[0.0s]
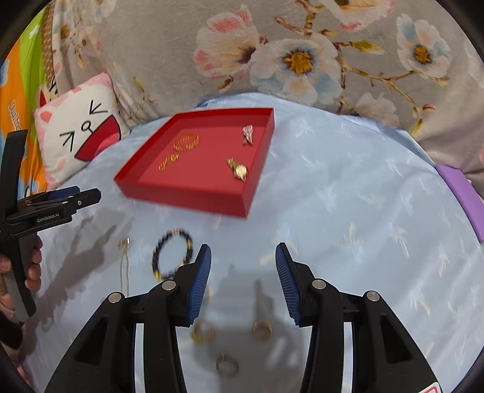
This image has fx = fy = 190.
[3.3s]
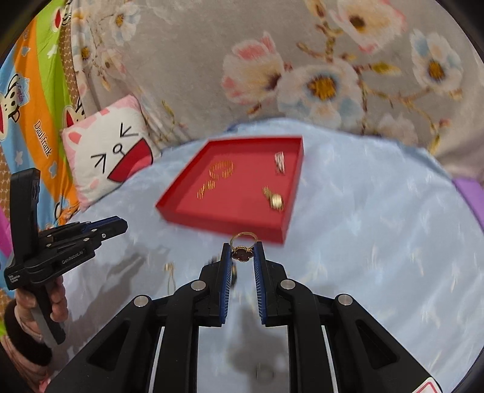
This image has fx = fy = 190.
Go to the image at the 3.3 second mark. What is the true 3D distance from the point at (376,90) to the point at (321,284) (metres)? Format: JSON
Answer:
{"result_m": 0.422}
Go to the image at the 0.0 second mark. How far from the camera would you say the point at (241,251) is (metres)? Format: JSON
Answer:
{"result_m": 0.211}
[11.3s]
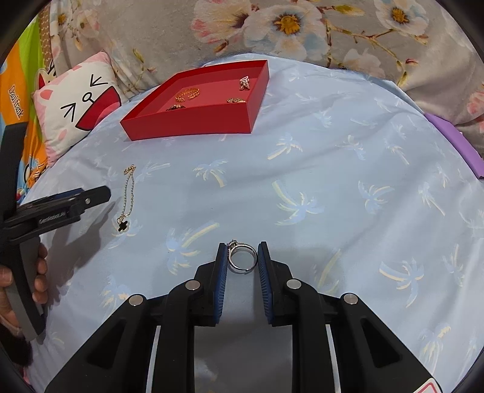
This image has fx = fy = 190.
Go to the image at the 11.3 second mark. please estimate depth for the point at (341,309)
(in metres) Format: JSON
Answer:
{"result_m": 0.061}
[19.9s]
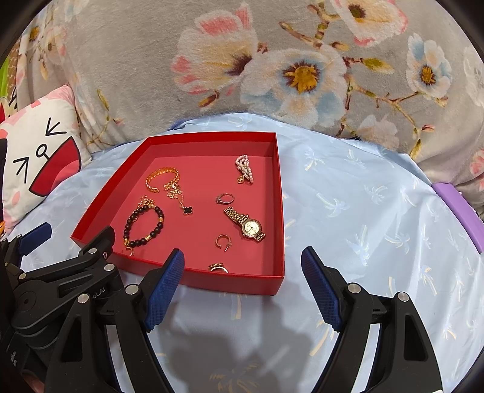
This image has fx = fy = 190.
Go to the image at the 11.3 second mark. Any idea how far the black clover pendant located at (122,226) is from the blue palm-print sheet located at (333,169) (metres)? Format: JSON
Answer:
{"result_m": 0.231}
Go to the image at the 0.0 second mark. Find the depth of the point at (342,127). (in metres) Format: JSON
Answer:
{"result_m": 0.335}
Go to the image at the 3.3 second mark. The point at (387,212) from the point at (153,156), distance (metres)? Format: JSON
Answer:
{"result_m": 0.700}
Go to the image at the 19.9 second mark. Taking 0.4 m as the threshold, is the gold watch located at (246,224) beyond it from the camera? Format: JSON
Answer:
{"result": false}
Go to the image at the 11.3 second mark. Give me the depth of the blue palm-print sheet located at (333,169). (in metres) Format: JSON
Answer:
{"result_m": 0.182}
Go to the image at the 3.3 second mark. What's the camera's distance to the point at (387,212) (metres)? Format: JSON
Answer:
{"result_m": 0.254}
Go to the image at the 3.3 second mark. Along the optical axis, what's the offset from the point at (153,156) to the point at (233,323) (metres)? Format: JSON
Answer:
{"result_m": -0.416}
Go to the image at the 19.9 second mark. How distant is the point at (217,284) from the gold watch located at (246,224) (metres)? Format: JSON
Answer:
{"result_m": 0.080}
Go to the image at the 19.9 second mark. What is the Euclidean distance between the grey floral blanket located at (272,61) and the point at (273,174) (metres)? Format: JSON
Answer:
{"result_m": 0.221}
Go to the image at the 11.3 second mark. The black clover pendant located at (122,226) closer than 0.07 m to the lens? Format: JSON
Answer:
{"result": false}
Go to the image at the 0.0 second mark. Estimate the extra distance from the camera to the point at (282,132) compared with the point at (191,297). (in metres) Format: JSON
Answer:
{"result_m": 0.285}
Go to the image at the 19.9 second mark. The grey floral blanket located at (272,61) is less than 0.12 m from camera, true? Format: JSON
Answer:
{"result": false}
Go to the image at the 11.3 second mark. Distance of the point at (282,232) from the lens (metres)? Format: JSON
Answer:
{"result_m": 0.144}
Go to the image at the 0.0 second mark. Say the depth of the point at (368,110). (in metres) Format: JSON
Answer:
{"result_m": 0.348}
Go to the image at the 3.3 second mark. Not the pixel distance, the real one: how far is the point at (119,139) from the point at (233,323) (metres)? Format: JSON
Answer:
{"result_m": 0.635}
